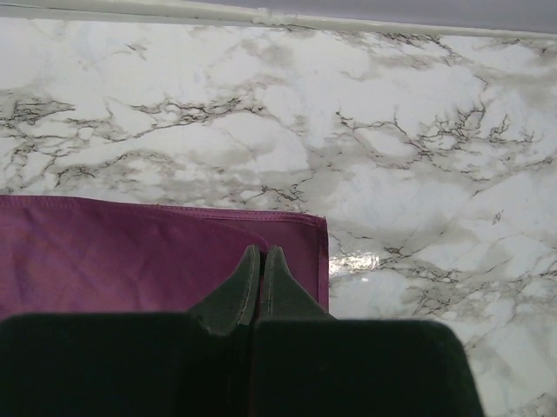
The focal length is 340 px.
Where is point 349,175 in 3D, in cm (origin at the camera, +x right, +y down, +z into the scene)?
(5.7, -3.1, 28.1)

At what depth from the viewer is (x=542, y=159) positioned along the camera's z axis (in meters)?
0.32

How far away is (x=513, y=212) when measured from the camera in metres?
0.30

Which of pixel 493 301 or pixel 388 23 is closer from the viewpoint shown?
pixel 493 301

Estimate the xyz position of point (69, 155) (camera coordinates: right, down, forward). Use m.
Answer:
(-0.153, -0.041, 0.244)

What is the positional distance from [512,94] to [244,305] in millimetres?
363

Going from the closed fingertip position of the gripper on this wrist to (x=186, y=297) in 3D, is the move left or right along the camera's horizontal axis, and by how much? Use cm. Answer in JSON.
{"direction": "left", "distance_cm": 6.1}

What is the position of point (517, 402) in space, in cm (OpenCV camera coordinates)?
(19.5, 15.7, 27.8)

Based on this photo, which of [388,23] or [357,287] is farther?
[388,23]

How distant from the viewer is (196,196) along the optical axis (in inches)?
10.07

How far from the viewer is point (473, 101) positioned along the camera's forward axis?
12.46 inches

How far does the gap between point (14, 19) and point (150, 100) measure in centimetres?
11.3

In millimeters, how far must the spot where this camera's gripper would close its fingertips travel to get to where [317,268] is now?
122

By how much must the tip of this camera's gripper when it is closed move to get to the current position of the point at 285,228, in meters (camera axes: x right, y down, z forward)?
(0.010, -0.007, 0.115)

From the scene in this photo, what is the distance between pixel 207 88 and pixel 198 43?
0.04m

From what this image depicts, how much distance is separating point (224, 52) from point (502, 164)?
0.27 meters

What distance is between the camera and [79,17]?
261mm

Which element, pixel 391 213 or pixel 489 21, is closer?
pixel 391 213

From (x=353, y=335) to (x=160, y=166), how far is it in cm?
24.7

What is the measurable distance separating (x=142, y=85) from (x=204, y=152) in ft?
0.23

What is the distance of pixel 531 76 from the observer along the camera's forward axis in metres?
0.33

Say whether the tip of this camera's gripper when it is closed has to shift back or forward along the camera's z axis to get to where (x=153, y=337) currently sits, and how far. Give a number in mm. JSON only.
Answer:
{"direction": "back", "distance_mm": 117}

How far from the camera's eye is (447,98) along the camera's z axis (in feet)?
1.02

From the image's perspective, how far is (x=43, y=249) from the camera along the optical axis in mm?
231

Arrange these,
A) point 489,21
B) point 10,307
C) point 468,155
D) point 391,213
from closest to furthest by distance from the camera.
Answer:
point 10,307, point 391,213, point 468,155, point 489,21

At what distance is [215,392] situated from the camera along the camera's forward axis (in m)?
0.05

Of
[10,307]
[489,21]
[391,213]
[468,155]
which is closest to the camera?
[10,307]
